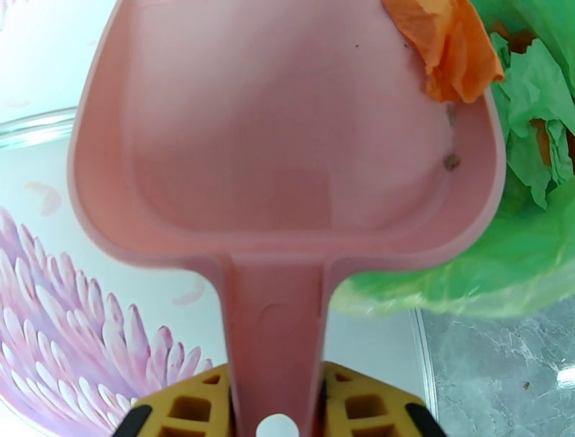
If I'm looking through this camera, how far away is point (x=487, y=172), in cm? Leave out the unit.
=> 7.4
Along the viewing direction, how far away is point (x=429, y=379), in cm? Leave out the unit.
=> 39.6
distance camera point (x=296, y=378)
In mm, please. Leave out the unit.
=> 69
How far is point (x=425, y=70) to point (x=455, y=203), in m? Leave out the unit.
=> 0.058
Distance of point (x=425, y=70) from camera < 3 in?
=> Nope
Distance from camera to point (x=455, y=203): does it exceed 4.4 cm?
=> Yep
